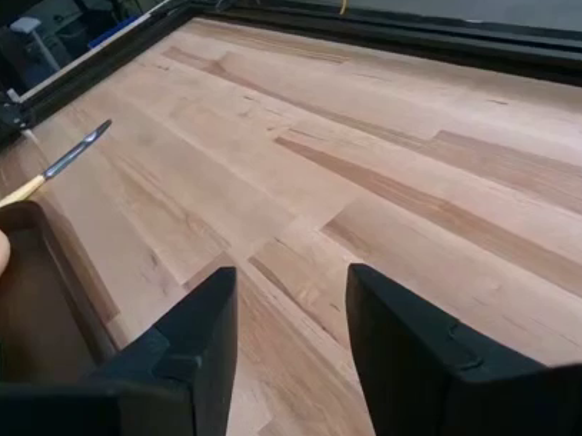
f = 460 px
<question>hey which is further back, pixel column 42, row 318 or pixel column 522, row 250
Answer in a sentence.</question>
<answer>Pixel column 42, row 318 is the farther one.</answer>
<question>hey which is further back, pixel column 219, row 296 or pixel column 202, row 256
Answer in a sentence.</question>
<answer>Pixel column 202, row 256 is the farther one.</answer>
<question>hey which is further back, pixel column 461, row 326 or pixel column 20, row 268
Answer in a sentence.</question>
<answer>Pixel column 20, row 268 is the farther one.</answer>
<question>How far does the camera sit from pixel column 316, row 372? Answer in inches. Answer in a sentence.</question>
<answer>Its depth is about 9.4 in.</answer>
